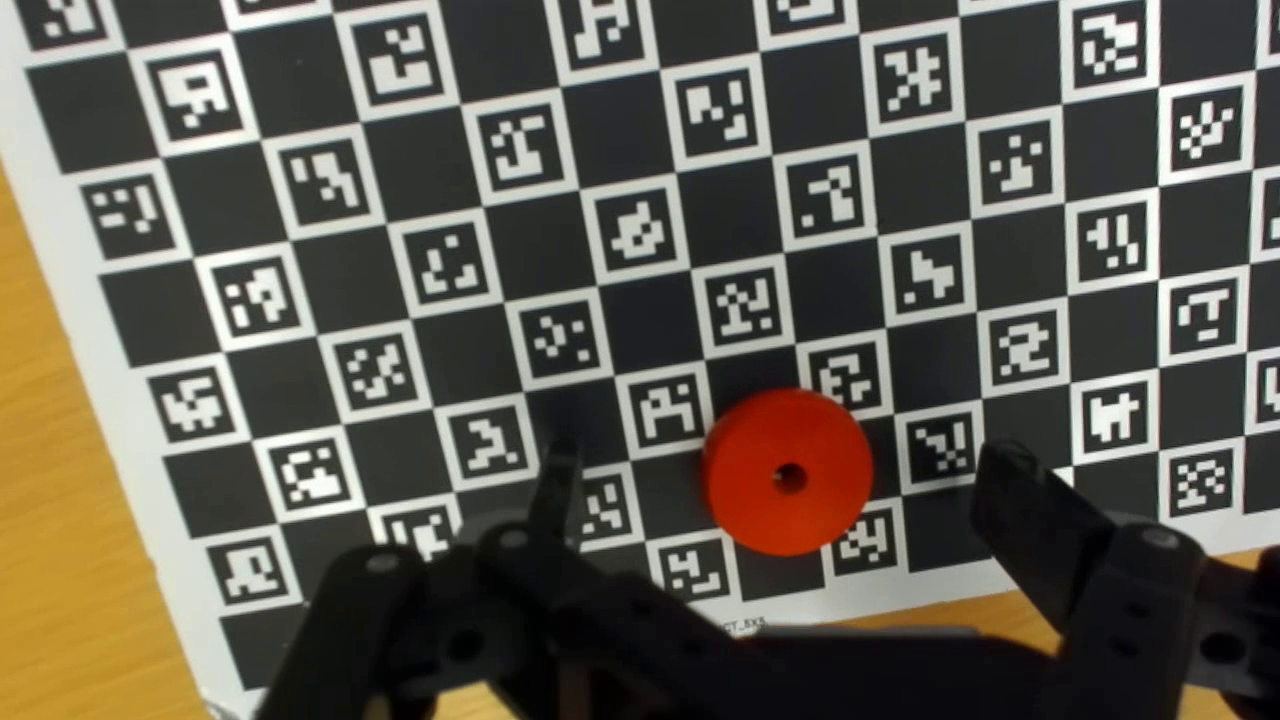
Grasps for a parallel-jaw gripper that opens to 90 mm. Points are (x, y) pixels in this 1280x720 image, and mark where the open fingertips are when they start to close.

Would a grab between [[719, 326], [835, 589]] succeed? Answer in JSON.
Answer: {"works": true}

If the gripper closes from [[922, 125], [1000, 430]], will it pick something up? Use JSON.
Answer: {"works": false, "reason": "misses"}

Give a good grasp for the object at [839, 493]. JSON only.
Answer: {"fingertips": [[667, 530], [898, 395]]}

